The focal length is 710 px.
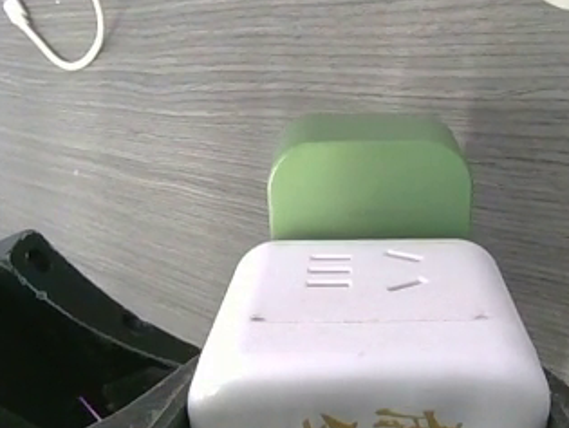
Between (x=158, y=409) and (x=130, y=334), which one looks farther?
(x=130, y=334)

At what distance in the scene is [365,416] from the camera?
10.1 centimetres

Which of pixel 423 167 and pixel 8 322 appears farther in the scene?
pixel 8 322

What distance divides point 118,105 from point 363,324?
32.5 cm

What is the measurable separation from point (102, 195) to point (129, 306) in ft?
0.218

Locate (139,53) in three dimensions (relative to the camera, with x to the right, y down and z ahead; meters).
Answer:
(-0.073, -0.082, 0.390)

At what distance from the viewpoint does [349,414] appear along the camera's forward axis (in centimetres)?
10.1

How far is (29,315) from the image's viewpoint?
208 mm

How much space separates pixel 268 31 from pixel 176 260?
0.129 metres

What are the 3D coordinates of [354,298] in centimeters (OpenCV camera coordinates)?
(1.2, 1.5, 12.1)

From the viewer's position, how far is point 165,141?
1.234 feet

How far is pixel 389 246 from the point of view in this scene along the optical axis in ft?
0.460

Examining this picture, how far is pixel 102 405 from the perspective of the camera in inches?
8.50

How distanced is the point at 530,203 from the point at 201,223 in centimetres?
18.2

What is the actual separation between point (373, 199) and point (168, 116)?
0.778 feet

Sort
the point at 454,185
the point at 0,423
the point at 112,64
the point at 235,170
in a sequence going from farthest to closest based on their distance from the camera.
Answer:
the point at 112,64, the point at 235,170, the point at 0,423, the point at 454,185

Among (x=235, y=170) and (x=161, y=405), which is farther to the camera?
(x=235, y=170)

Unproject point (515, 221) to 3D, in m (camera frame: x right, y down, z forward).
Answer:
(0.073, 0.002, 0.218)

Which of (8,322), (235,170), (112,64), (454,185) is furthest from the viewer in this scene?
(112,64)

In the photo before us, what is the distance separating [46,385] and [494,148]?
153 millimetres

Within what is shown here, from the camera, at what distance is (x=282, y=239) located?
0.157 meters

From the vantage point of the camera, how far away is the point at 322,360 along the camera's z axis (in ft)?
0.341

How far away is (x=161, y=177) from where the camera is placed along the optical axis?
380 mm
